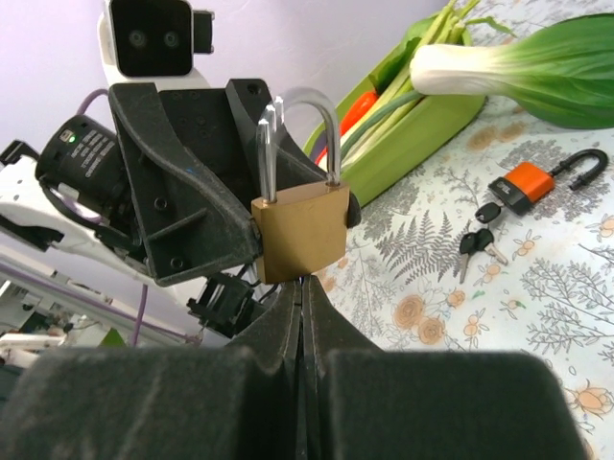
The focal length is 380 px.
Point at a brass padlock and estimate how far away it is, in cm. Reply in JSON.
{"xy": [301, 220], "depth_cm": 12.9}
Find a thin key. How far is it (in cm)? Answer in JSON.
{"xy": [484, 237], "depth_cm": 36.9}
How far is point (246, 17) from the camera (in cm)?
73.7
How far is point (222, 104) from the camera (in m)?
0.210
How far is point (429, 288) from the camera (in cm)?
39.7
